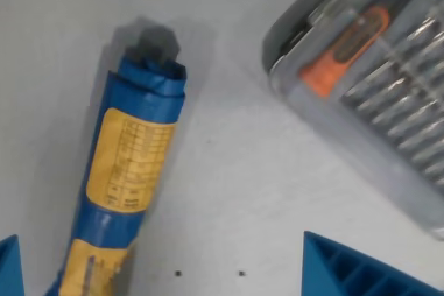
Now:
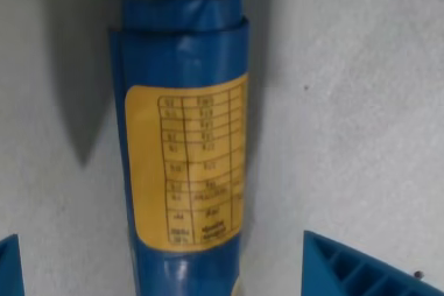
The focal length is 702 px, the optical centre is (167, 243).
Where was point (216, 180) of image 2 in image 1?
[142, 174]
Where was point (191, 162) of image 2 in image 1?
[132, 160]
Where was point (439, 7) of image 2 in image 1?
[293, 122]
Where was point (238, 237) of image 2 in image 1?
[144, 212]
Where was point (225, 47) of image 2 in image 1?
[169, 105]
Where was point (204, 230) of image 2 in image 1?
[126, 200]
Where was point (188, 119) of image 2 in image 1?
[137, 136]
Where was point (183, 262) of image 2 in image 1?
[107, 216]
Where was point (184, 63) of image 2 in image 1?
[145, 106]
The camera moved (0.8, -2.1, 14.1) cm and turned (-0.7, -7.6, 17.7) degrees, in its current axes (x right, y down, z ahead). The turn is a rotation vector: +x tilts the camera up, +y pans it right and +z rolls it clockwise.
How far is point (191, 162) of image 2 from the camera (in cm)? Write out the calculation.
Same point in image 1: (132, 160)
Lens distortion: small
Corrected for the turn = (132, 160) rotated by (0.7, 7.6, -17.7) degrees = (199, 152)
Parallax in y = 152 - 162 = -10 px
Pixels from centre = 152 - 243 = -91 px
Depth = (focal length * move down - pixels from centre * move ahead) / parallax = (702 * (-2.1) - (-91) * 14.1) / (-10) = (-1474.2 - (-1283.1)) / (-10) = -191.1 / (-10) = 19.1 cm
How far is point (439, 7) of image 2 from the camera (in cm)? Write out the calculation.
Same point in image 1: (293, 122)
Lens distortion: small
Corrected for the turn = (293, 122) rotated by (0.7, 7.6, -17.7) degrees = (345, 61)
Parallax in x = 345 - 439 = -94 px
Pixels from centre = 345 - 167 = 178 px
Depth = (focal length * move right - pixels from centre * move ahead) / parallax = (702 * 0.8 - 178 * 14.1) / (-94) = (561.6 - 2509.8) / (-94) = -1948.2 / (-94) = 20.7 cm
